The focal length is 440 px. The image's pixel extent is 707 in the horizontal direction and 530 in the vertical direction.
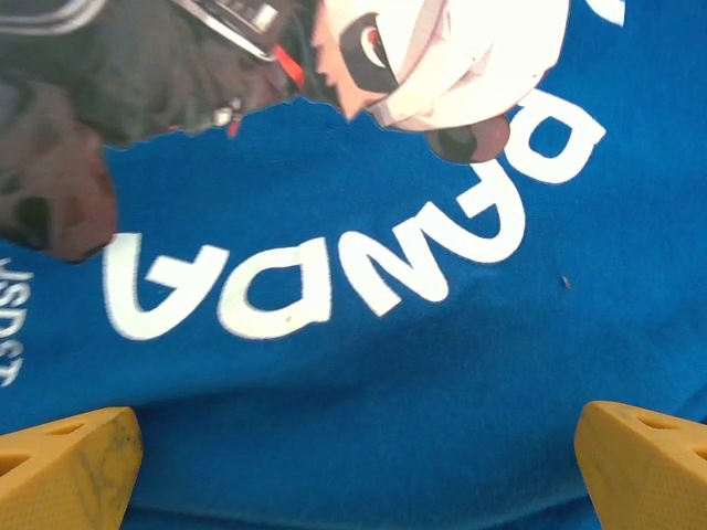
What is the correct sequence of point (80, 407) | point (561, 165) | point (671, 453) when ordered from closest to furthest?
point (671, 453) < point (80, 407) < point (561, 165)

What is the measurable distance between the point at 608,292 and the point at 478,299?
0.120 ft

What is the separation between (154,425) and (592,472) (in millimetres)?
98

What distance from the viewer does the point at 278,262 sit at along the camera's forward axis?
11.4 centimetres

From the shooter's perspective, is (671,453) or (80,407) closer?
(671,453)

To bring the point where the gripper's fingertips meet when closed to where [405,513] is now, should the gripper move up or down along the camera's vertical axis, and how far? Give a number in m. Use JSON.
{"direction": "down", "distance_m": 0.024}

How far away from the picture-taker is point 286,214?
116mm

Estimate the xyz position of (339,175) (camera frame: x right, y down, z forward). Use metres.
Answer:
(-0.002, -0.025, 0.119)

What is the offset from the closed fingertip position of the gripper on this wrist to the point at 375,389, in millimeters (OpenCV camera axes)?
(5, -4, 15)

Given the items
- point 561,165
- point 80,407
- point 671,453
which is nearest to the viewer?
point 671,453

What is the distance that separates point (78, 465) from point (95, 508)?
0.011 metres

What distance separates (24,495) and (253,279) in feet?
0.203

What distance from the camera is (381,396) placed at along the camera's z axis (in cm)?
10.8

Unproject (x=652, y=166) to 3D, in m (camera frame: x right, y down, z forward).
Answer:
(0.087, -0.028, 0.124)

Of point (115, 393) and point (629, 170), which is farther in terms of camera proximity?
point (629, 170)

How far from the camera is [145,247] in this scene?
0.113 meters

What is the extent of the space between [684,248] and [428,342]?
3.05 inches

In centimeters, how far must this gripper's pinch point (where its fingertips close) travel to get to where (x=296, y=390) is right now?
2.0

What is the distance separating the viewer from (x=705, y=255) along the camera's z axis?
0.390ft

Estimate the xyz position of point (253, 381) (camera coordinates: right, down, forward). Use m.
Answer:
(-0.023, 0.028, 0.105)

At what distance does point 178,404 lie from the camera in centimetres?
10.4

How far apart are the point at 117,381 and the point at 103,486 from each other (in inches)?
1.09

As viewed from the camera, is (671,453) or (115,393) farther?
(115,393)

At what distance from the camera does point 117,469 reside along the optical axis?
87 mm

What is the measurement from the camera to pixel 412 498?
4.00 inches

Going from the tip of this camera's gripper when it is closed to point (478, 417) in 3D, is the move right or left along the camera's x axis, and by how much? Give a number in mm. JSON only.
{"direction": "right", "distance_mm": 30}

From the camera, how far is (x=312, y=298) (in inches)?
4.39
